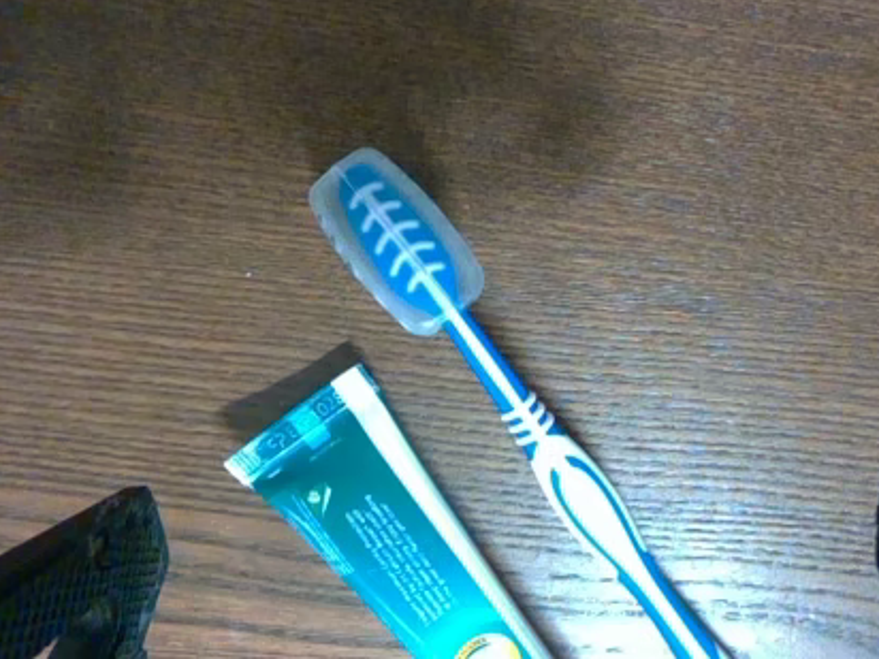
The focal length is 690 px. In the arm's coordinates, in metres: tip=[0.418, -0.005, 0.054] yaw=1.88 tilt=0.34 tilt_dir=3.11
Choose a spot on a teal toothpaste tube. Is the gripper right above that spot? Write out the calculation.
Teal toothpaste tube: at (333, 468)
Going straight down, the gripper lands at: (464, 399)
Error right in the image ≈ -0.029 m
Error up in the image ≈ -0.011 m
Image right, in the arm's axes = (cos(yaw), sin(yaw)) = (cos(1.88), sin(1.88)) = (-0.304, 0.953)
Image up, in the arm's axes = (-sin(yaw), cos(yaw)) = (-0.953, -0.304)
Move = error right × image right + error up × image up = -0.029 × (-0.304, 0.953) + (-0.011) × (-0.953, -0.304) = (0.019, -0.024) m
New position = tip + move = (0.418, -0.005) + (0.019, -0.024) = (0.437, -0.029) m
Length of the move = √(0.019² + (-0.024)²) = 0.031 m
Lined up (within 0.02 m)? 0.031 ≥ 0.02, so no
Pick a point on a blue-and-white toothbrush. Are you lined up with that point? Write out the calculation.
Blue-and-white toothbrush: at (389, 231)
Going straight down, the gripper lands at: (464, 399)
Error right in the image ≈ -0.016 m
Error up in the image ≈ 0.039 m
Image right, in the arm's axes = (cos(yaw), sin(yaw)) = (cos(1.88), sin(1.88)) = (-0.304, 0.953)
Image up, in the arm's axes = (-sin(yaw), cos(yaw)) = (-0.953, -0.304)
Move = error right × image right + error up × image up = -0.016 × (-0.304, 0.953) + 0.039 × (-0.953, -0.304) = (-0.032, -0.027) m
New position = tip + move = (0.418, -0.005) + (-0.032, -0.027) = (0.386, -0.032) m
Length of the move = √((-0.032)² + (-0.027)²) = 0.042 m
Lined up (within 0.02 m)? 0.042 ≥ 0.02, so no
